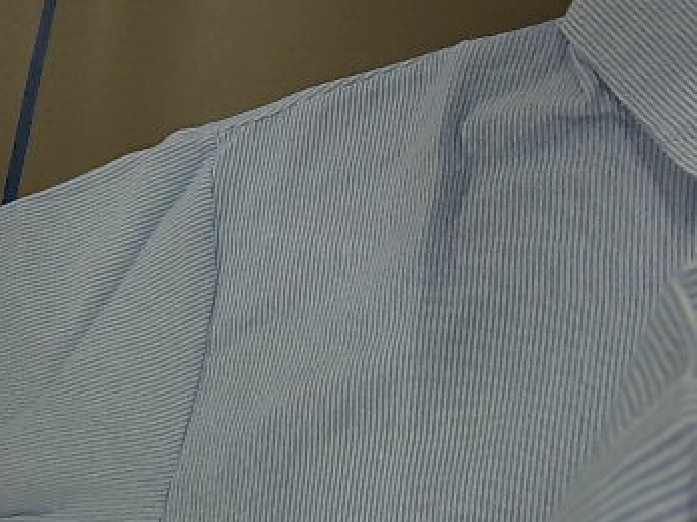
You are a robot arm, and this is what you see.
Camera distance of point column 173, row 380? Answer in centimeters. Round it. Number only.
45
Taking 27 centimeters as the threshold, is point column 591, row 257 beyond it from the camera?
yes
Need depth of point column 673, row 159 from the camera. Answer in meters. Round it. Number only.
0.35
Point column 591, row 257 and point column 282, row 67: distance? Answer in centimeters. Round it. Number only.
18
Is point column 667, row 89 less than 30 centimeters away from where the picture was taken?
no
